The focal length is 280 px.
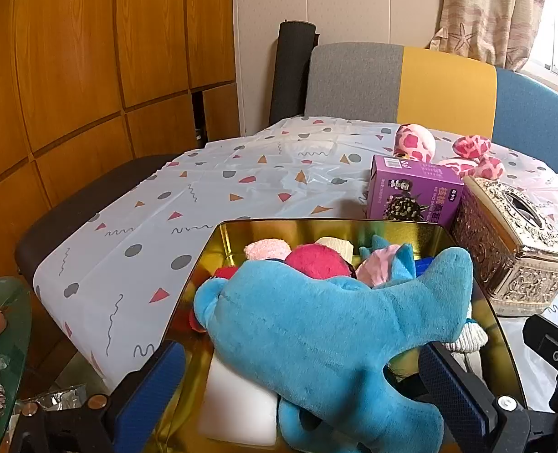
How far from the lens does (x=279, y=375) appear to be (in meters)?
0.156

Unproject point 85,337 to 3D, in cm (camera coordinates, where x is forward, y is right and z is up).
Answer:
(26.5, -24.2, -12.6)

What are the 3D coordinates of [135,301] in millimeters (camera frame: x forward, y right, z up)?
(303, -178, -86)

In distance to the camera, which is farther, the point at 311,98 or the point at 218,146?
the point at 311,98

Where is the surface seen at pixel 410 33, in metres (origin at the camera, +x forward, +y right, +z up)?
(0.935, 0.552, 0.895)

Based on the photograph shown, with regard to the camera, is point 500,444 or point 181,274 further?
point 181,274

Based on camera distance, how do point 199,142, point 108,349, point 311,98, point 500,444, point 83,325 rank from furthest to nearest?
1. point 199,142
2. point 311,98
3. point 83,325
4. point 108,349
5. point 500,444

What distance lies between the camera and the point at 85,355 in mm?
261

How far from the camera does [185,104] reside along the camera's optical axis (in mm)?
1120

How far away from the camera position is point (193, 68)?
1093 mm

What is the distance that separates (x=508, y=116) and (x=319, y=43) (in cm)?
89.5

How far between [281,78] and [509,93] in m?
0.955

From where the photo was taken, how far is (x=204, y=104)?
121.1cm

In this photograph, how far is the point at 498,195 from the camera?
0.262m

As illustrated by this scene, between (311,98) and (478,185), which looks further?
(311,98)

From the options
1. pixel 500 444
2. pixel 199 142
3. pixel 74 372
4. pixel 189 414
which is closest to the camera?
pixel 500 444

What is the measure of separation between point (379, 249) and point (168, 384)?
0.248m

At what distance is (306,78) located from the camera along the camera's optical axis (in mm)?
1107

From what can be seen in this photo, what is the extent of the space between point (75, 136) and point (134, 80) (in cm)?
30.9

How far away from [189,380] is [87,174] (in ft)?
2.738

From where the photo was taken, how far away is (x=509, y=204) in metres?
0.247

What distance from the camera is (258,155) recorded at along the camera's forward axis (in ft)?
2.161

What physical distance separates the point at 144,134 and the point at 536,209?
45.38 inches
